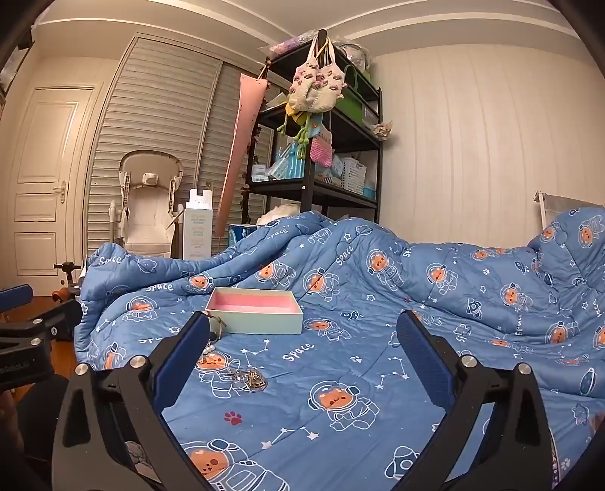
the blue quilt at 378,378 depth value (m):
0.32
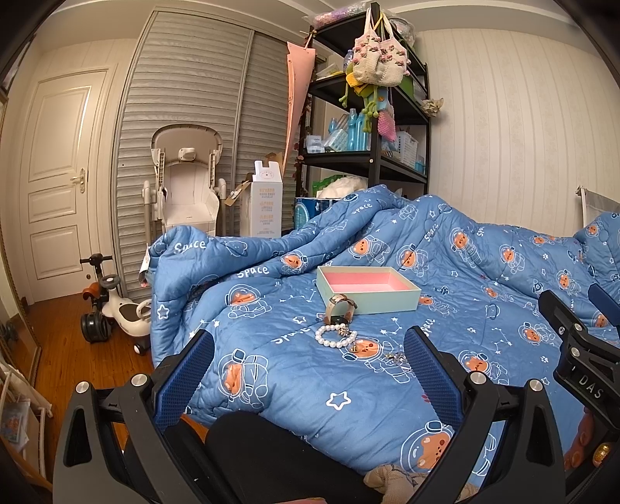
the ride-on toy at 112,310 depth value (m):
1.04
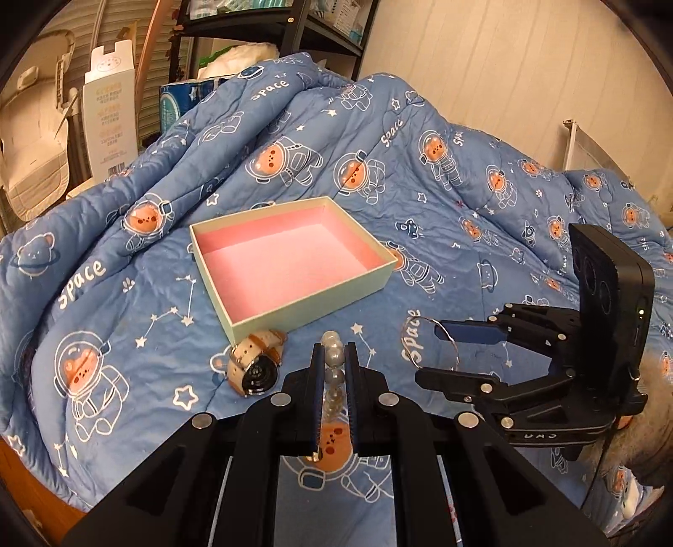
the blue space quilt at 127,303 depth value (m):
0.21
